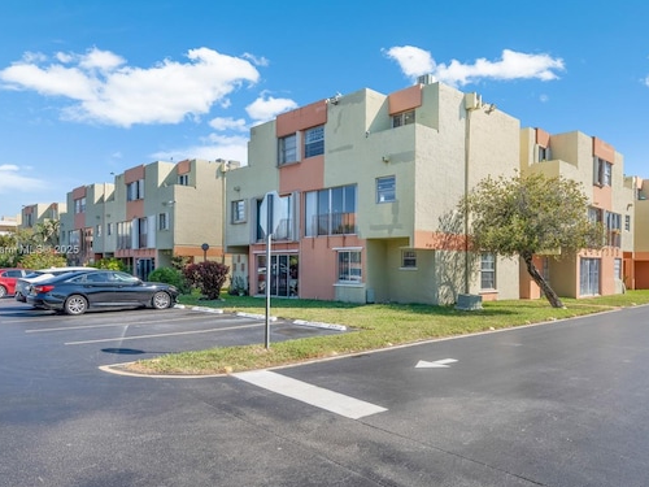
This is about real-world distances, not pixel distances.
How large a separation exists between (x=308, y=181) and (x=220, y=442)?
18333 mm

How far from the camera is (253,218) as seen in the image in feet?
82.7

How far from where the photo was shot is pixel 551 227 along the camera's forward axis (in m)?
17.2

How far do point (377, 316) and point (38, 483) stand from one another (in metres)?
12.0

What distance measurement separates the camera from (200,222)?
109 feet

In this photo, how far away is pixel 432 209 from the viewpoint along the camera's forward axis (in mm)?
19082

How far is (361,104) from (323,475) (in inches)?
712

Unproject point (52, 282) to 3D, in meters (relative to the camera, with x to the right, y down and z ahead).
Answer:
(-9.31, 1.33, 16.56)

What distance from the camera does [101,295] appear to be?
679 inches

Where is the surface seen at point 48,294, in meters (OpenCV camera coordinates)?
(-9.26, 1.70, 16.22)

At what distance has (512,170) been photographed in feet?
76.5

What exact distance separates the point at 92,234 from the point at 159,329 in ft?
116

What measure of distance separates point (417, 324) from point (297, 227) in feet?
34.9

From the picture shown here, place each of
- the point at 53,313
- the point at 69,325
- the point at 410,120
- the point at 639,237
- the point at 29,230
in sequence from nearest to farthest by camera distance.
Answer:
the point at 69,325 < the point at 53,313 < the point at 410,120 < the point at 639,237 < the point at 29,230

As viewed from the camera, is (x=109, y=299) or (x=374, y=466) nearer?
(x=374, y=466)

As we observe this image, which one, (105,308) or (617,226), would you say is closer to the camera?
(105,308)

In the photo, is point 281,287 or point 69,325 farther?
point 281,287

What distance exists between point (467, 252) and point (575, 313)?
491 cm

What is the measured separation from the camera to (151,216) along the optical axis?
34791 millimetres

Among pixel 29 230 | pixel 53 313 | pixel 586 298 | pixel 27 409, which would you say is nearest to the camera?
pixel 27 409

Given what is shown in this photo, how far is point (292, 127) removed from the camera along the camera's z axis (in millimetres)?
23411

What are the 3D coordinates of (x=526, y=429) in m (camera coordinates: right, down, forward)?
(2.26, 2.08, 5.34)

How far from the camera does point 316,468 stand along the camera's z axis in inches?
169
